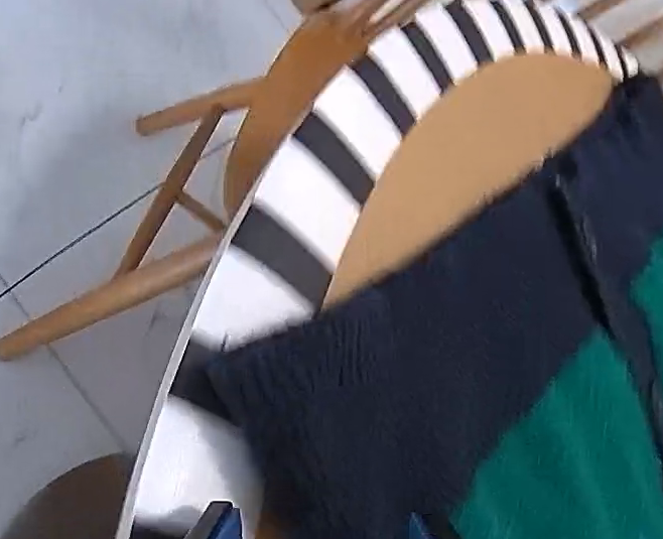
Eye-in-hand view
Could you estimate how far point 58,151 is from the camera?

108.8 centimeters

Along the viewing direction, how far away is point 34,164?

105.0 centimeters

what's the real distance point 77,1 to point 34,164

33.5 centimeters

I need to know if point 90,159 is closer than 47 centimeters to the camera. Answer yes or no.

no

From this vantage point, how far off is point 77,1?

118.3 centimeters

Checking: how far is point 58,151 from point 109,366?

33.9 centimeters

Compute the depth of point 10,128 in camera coordinates.

103.2 centimeters

